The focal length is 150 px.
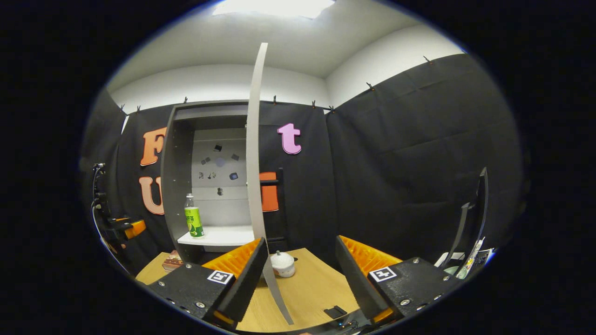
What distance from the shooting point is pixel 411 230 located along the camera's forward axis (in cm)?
57.2

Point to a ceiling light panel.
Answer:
(275, 6)

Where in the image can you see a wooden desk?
[310,288]

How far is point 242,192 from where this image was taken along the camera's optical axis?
80.6 cm

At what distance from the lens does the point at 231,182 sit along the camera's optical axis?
0.794m

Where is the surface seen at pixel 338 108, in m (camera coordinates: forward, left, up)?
(1.280, -0.388, 0.683)

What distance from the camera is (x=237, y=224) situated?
758 millimetres

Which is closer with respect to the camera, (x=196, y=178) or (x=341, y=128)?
(x=196, y=178)

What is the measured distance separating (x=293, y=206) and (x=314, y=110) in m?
1.042

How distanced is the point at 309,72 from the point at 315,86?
361mm

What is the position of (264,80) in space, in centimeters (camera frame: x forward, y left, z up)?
(178.0, 50.7, 152.0)

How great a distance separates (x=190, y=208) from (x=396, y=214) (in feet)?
3.410

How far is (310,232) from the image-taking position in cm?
107.4

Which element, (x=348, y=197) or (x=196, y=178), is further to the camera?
(x=348, y=197)

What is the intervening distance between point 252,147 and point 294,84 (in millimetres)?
2368

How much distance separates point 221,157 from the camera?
803 millimetres

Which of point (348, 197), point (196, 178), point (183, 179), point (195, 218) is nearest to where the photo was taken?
point (195, 218)

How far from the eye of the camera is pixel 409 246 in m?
0.551

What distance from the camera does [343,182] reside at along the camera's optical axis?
45.45 inches
